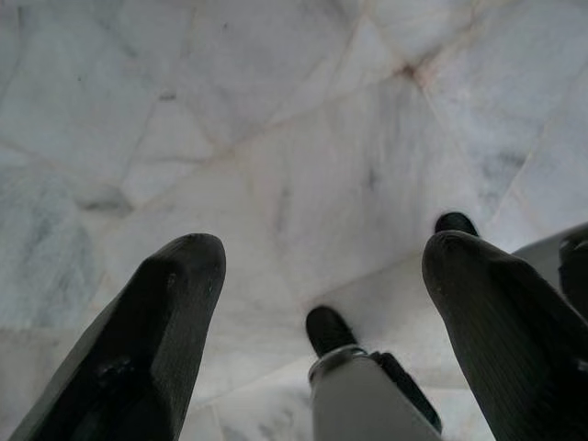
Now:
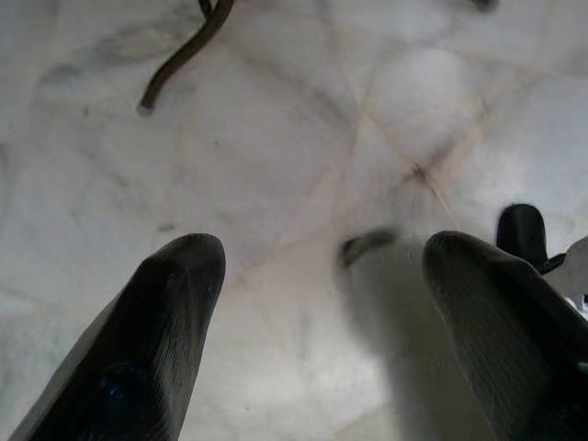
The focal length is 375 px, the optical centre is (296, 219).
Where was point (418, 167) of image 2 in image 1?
[408, 65]
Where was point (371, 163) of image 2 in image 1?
[365, 57]
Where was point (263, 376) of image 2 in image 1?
[239, 242]
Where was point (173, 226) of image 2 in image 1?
[174, 96]
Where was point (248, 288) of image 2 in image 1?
[236, 159]
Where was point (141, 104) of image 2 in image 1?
out of view
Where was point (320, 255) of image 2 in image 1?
[308, 135]
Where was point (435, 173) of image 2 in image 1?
[422, 71]
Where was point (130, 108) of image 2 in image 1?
out of view
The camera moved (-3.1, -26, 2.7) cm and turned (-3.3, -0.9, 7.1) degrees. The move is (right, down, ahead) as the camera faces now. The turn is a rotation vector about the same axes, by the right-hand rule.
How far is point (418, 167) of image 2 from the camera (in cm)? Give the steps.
In image 1: (408, 65)
Lens distortion: small
Without the rotation = (408, 65) rotated by (3.3, 0.9, -7.1) degrees = (396, 25)
Shift in y = 25 - 167 = -142 px
Pixels from centre = 25 - 219 = -194 px
Depth = (focal length * move down - pixels from centre * move ahead) / shift = (375 * (-26) - (-194) * 2.7) / (-142) = (-9750 - (-523.8)) / (-142) = -9226.2 / (-142) = 65.0 cm
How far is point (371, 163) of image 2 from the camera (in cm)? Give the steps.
In image 1: (365, 57)
Lens distortion: small
Without the rotation = (365, 57) rotated by (3.3, 0.9, -7.1) degrees = (351, 22)
Shift in y = 22 - 163 = -141 px
Pixels from centre = 22 - 219 = -197 px
Depth = (focal length * move down - pixels from centre * move ahead) / shift = (375 * (-26) - (-197) * 2.7) / (-141) = (-9750 - (-531.9)) / (-141) = -9218.1 / (-141) = 65.4 cm
